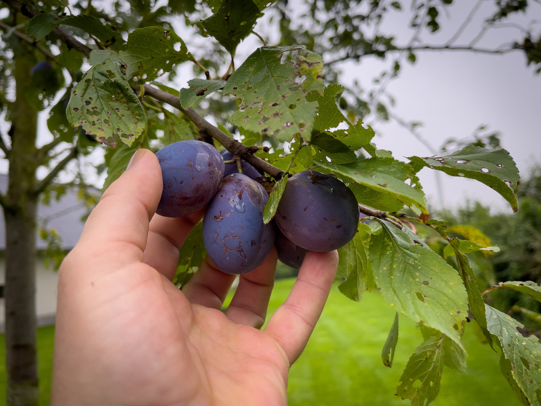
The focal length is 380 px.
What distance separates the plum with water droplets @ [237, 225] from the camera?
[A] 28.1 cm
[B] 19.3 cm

[B]

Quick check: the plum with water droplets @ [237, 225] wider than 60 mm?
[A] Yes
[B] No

[B]

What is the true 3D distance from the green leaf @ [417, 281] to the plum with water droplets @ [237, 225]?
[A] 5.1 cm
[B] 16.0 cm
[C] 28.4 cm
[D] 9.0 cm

[D]

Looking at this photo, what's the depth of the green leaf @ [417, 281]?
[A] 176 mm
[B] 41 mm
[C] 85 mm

[A]

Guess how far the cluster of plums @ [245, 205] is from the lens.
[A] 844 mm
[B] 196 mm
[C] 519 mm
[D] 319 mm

[B]

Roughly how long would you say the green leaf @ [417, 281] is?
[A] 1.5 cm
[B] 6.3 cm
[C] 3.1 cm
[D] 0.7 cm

[B]

